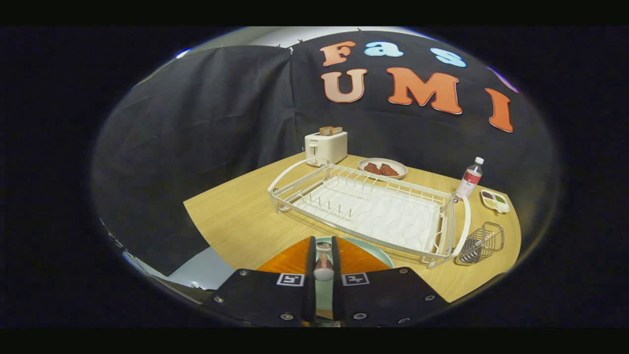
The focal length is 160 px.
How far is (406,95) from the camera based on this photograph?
559mm

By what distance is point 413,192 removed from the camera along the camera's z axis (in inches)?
18.65

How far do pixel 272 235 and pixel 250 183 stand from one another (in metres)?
0.29

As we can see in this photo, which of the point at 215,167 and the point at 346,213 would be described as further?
the point at 215,167

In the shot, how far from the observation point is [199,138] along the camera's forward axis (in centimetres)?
71.1

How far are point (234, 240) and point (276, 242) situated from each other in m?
0.10

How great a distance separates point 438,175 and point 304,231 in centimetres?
68.7

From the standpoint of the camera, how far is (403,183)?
1.359 feet

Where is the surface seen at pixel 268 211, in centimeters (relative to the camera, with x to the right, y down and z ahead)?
(-13.3, 8.5, 40.1)

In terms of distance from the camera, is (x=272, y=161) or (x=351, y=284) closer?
(x=351, y=284)

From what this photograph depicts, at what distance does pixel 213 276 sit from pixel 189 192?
2.390ft

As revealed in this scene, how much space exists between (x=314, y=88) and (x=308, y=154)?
1.849 ft

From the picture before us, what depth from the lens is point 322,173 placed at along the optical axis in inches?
23.64

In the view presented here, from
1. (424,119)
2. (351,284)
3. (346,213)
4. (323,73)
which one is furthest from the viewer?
(323,73)

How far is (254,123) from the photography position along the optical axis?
0.97 m

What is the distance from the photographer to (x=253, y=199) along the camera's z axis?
450 millimetres

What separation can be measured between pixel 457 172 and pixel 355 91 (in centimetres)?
69.7

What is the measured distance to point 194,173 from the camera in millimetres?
758

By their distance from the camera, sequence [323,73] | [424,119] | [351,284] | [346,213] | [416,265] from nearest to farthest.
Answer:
1. [351,284]
2. [416,265]
3. [346,213]
4. [424,119]
5. [323,73]

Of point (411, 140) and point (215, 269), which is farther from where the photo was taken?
point (215, 269)

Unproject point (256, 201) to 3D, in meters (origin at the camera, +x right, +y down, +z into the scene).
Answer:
(-0.181, 0.060, 0.442)

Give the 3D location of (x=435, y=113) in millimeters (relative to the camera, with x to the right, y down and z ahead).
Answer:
(518, -359, 514)

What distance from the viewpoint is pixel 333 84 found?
29.66 inches
